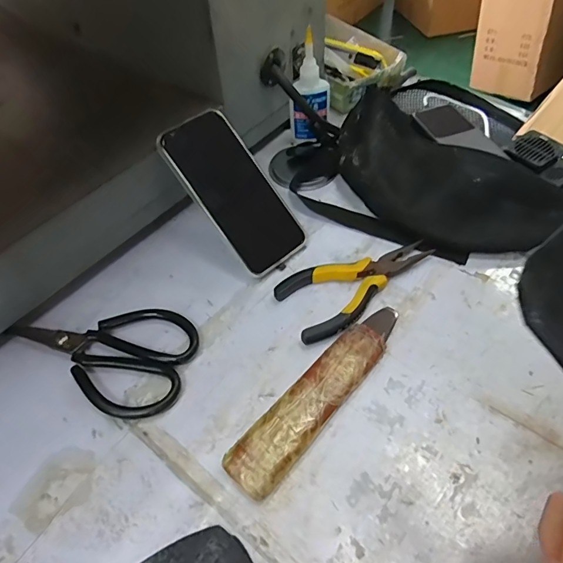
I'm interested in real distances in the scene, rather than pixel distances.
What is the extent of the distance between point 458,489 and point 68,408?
1.009 feet

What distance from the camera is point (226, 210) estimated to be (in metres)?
0.424

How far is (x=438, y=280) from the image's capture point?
16.62 inches

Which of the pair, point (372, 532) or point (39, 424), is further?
point (39, 424)

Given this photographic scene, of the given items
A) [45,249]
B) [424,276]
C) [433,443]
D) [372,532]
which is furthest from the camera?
[424,276]

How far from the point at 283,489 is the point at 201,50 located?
39.8 cm

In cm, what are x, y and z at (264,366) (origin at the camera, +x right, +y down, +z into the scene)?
(-1.5, 7.3, 37.7)

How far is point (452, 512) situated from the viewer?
0.989 ft

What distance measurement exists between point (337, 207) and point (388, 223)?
0.202 ft

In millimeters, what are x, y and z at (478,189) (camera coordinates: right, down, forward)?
(193, -90, 431)

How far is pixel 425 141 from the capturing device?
473 millimetres

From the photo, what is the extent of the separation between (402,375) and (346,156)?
0.838 feet

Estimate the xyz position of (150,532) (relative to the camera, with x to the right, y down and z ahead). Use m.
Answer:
(-0.091, 0.174, 0.304)

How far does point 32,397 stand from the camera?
37.0 centimetres

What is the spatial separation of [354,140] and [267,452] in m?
0.345

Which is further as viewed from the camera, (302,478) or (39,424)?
(39,424)

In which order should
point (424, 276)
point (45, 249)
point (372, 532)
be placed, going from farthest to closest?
1. point (424, 276)
2. point (45, 249)
3. point (372, 532)

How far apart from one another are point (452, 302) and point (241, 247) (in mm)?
205

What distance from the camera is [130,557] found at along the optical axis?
0.295m

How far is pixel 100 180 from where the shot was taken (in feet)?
1.310

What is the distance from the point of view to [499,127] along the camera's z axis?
0.557 metres

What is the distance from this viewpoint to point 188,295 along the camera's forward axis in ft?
1.391
